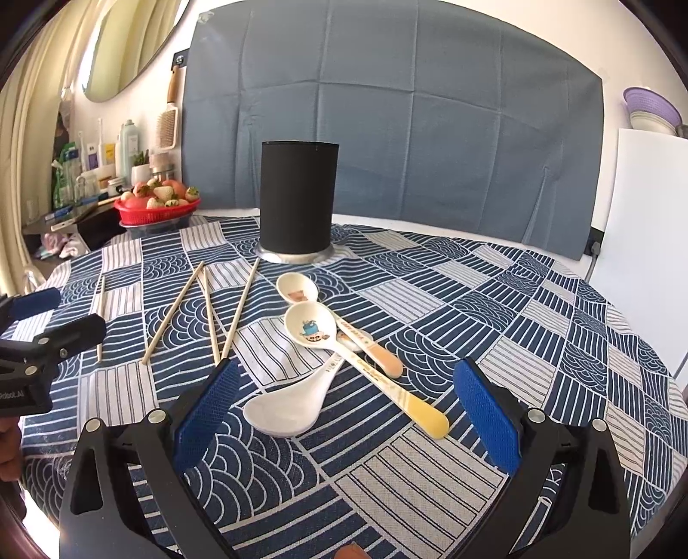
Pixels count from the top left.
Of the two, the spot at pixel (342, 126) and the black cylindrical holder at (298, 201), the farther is the spot at pixel (342, 126).
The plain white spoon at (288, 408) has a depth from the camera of 13.2 centimeters.
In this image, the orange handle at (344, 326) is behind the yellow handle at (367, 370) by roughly 4.4 centimeters.
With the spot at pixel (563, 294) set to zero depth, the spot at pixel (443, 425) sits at -21.1 centimeters.
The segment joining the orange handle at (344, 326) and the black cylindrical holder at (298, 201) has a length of 18.2 centimeters.
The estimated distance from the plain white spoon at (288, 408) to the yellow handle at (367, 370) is 6.4 centimeters.
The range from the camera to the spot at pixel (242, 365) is 18.2 centimeters.
